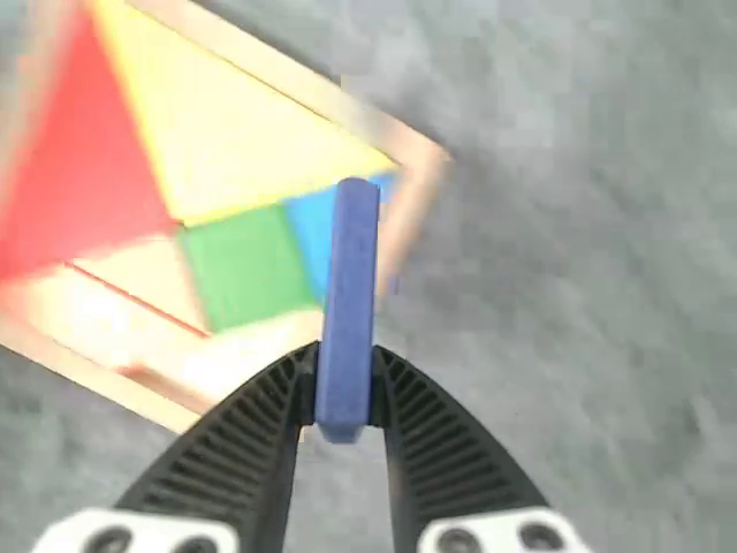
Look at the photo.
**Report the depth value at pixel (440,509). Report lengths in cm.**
about 8.0 cm

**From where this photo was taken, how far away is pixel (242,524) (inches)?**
about 3.0 in

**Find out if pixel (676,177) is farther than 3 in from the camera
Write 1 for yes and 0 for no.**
1

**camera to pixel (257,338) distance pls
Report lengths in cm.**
about 17.6 cm

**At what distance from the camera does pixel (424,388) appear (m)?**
about 0.108 m

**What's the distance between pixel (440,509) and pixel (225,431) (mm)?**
about 40 mm

